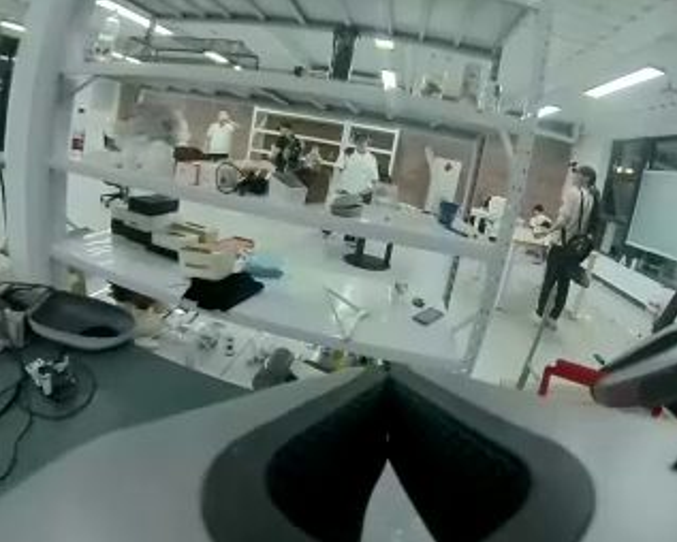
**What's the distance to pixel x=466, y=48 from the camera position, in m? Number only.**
1.206

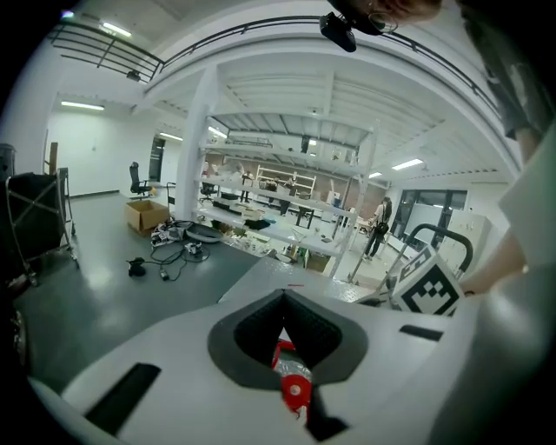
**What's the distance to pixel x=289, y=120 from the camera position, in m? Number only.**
1.228

